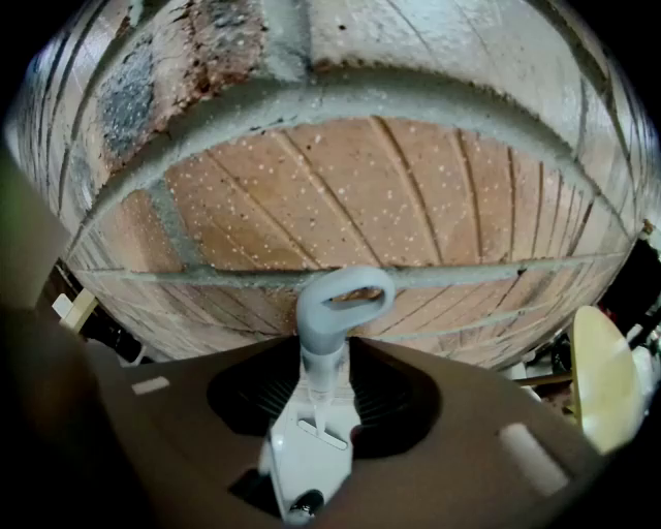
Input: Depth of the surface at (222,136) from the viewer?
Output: approx. 3.4cm
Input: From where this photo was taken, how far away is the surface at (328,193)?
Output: approx. 4.4cm
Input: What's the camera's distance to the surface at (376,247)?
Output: approx. 5.5cm
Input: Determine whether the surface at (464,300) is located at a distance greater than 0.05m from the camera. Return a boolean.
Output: true
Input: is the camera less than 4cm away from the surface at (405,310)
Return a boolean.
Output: false
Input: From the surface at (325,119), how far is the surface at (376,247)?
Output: approx. 4.3cm
